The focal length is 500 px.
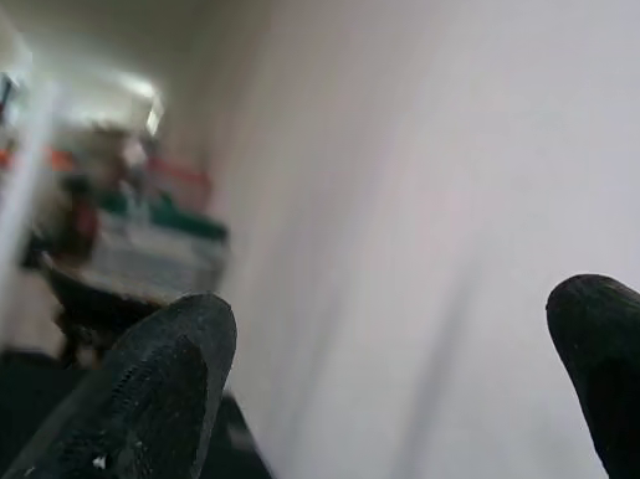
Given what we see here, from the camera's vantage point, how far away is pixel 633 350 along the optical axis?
0.071m

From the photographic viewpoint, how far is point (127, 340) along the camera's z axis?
0.079m

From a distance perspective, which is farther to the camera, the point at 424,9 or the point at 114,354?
the point at 424,9

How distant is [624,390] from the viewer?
2.86 inches

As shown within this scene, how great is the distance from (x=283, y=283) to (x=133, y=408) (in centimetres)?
80.0

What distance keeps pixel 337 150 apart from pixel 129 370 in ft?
2.577

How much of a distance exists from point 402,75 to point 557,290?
0.724m

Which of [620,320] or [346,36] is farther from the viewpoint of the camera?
[346,36]

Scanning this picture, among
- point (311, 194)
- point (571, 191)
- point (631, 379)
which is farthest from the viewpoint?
point (311, 194)

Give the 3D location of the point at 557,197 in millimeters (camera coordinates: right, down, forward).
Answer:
(199, -35, 414)

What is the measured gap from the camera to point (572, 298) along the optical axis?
89 millimetres

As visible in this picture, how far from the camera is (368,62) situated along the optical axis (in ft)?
2.746

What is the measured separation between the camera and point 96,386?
68 mm

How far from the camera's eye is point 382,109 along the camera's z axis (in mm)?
777

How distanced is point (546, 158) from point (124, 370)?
443mm

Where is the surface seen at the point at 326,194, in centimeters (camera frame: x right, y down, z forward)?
(1.1, -7.5, 82.9)

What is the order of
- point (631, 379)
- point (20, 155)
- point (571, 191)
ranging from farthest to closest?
point (20, 155) → point (571, 191) → point (631, 379)

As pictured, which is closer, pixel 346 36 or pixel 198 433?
pixel 198 433

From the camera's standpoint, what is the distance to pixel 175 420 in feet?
0.239

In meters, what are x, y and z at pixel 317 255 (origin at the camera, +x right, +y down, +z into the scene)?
(-0.003, 0.024, 0.803)

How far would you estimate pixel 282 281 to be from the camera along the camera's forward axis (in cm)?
86.6
